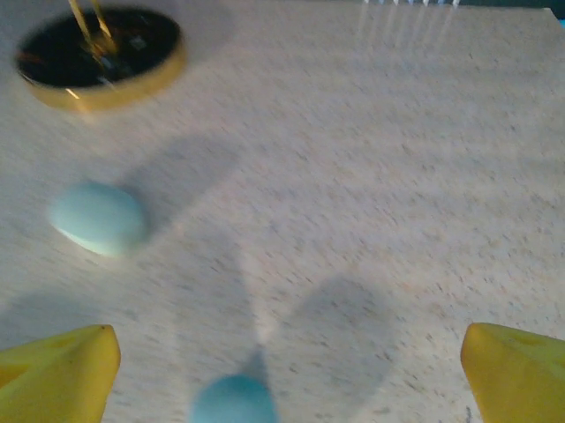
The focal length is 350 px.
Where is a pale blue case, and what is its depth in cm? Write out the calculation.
Position in the image: (97, 218)
Edges: (63, 194), (140, 241)
Span in the image = √((140 − 63)² + (241 − 194)²) = 90 px
Physical span ≈ 5.6 cm
Distance = focal length × physical span ÷ span in the image = 350 × 5.6 ÷ 90 = 21.8 cm
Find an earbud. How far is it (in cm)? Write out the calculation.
Position in the image: (234, 402)
Edges: (195, 398), (272, 398)
Span in the image = 272 − 195 = 77 px
Physical span ≈ 3.6 cm
Distance = focal length × physical span ÷ span in the image = 350 × 3.6 ÷ 77 = 16.4 cm
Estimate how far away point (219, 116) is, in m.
0.30
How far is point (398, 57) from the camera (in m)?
0.36
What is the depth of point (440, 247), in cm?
23.0
